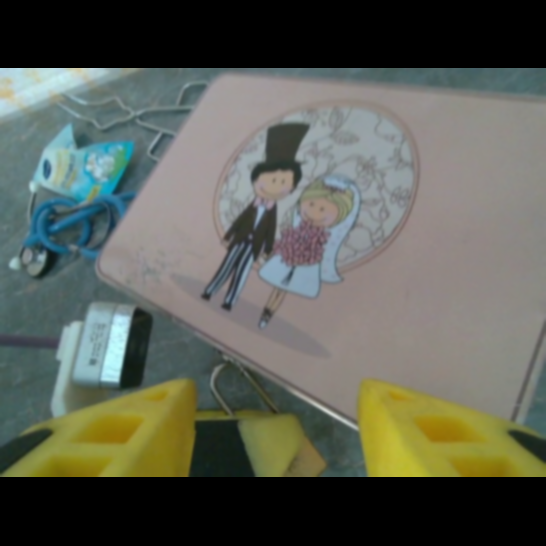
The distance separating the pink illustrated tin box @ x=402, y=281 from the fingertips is 8.5 centimeters.
